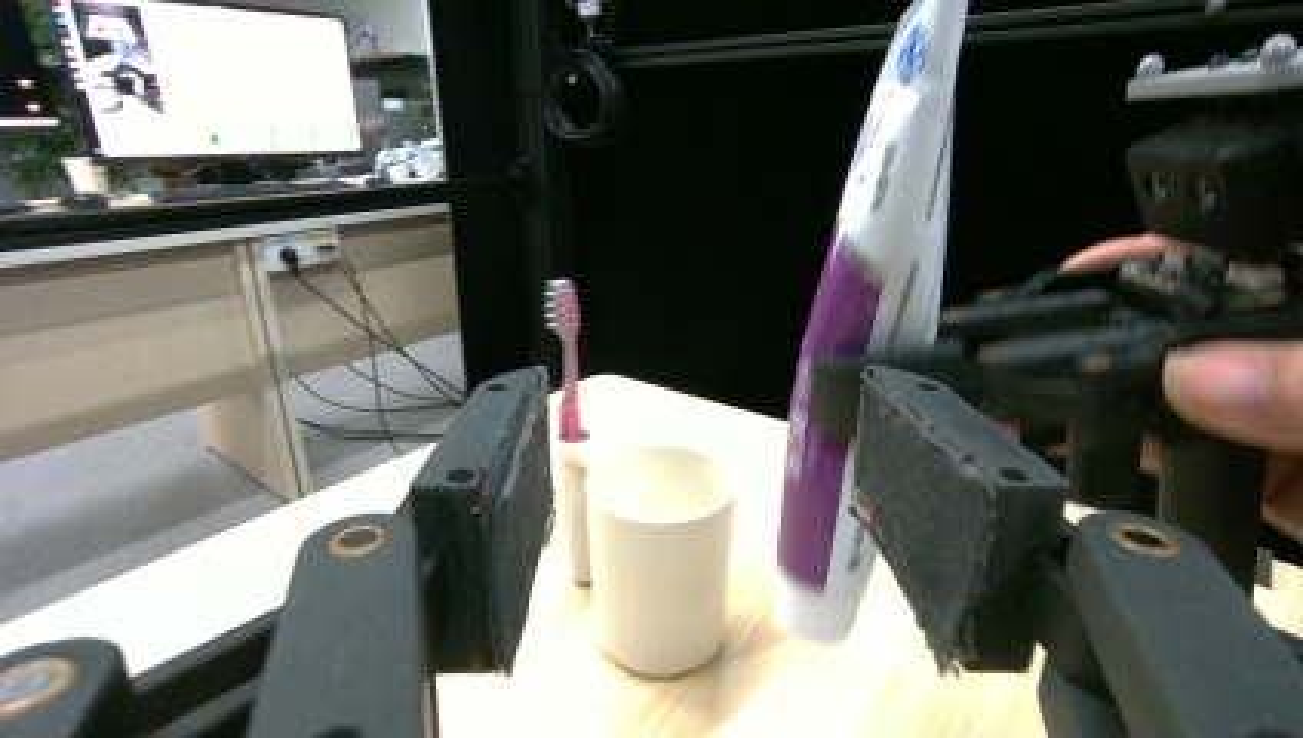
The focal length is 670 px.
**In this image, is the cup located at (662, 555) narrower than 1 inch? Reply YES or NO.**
NO.

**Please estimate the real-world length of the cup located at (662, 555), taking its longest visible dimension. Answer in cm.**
11.4 centimeters.

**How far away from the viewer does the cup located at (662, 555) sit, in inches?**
11.9 inches.

